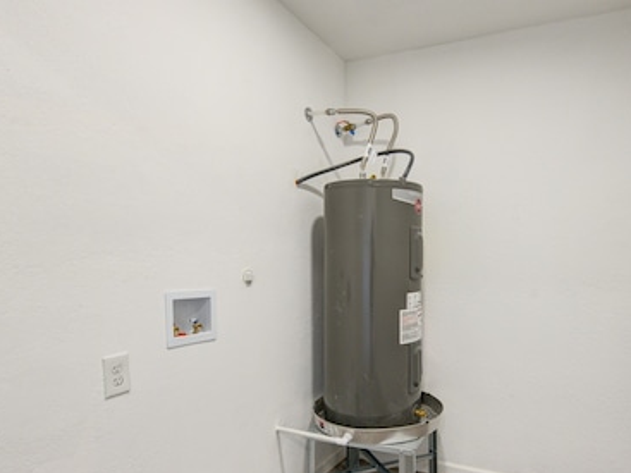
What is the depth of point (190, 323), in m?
1.487
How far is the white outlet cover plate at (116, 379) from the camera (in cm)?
121.9
